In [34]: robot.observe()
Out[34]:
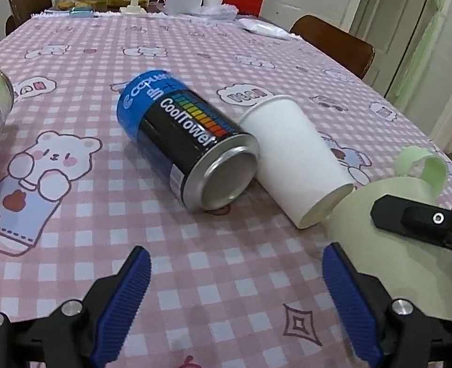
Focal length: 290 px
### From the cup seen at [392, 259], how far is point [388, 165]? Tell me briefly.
That's roughly 25.7 cm.

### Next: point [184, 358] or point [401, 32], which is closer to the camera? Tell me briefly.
It's point [184, 358].

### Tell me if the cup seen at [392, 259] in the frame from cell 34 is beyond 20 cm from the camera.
Nope

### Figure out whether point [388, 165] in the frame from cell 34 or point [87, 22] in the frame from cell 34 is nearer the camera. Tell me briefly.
Should be point [388, 165] in the frame from cell 34.

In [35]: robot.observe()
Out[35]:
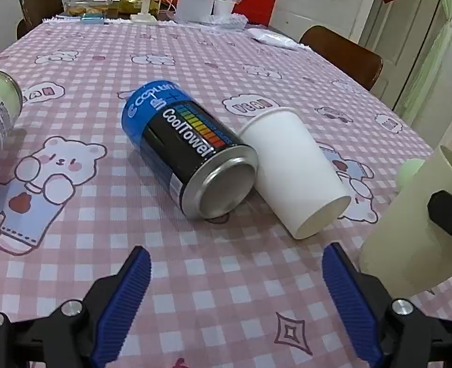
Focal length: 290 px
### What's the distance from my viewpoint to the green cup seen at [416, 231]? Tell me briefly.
14.7 cm.

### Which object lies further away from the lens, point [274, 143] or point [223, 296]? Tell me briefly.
Probably point [274, 143].

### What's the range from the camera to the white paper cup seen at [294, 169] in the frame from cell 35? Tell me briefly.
Close to 20.1 cm.

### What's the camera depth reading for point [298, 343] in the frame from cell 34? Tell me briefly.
Depth: 14.7 cm.

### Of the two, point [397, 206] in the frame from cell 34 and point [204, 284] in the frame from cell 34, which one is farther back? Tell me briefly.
My answer is point [204, 284] in the frame from cell 34.

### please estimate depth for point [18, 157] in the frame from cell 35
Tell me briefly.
It's roughly 21.3 cm from the lens.

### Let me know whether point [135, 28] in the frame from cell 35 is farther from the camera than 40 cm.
Yep

